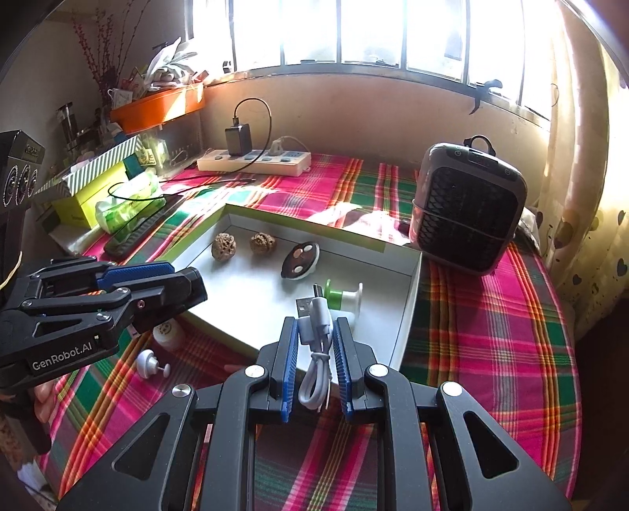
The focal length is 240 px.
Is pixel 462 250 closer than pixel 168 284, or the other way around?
pixel 168 284

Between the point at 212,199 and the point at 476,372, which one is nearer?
the point at 476,372

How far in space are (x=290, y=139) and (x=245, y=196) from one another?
0.201 meters

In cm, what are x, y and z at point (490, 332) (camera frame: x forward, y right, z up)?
(18.7, 17.6, -6.9)

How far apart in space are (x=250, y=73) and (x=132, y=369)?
2.117 ft

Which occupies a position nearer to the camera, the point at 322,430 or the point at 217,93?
the point at 322,430

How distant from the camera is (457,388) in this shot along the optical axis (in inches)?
2.52

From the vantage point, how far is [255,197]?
36.5 cm

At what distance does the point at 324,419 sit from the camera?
147mm

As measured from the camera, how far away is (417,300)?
0.222 meters

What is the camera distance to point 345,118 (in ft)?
1.534

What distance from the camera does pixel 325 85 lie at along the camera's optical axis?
1.414ft

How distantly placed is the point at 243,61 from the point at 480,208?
2.076ft

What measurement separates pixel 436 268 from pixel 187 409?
0.871ft

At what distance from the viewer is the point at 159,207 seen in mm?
382

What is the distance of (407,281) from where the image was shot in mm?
234

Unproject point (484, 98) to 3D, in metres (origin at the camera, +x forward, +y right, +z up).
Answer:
(0.317, 0.358, 0.343)
